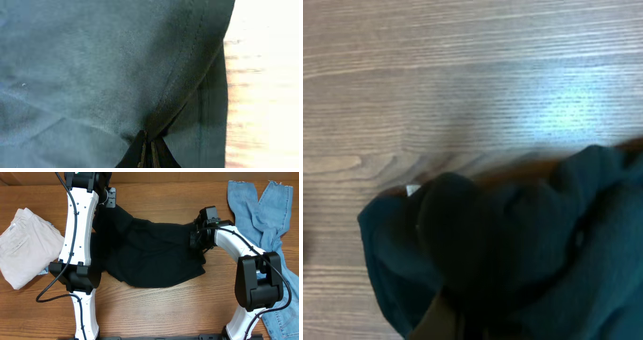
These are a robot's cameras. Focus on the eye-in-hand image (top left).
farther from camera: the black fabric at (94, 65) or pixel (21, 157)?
Pixel (21, 157)
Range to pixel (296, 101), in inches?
3.6 in
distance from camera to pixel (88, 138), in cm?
13.2 cm
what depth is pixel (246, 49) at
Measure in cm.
9.2 cm
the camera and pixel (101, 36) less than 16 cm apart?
Yes
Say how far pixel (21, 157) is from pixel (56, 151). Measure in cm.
4.7 cm
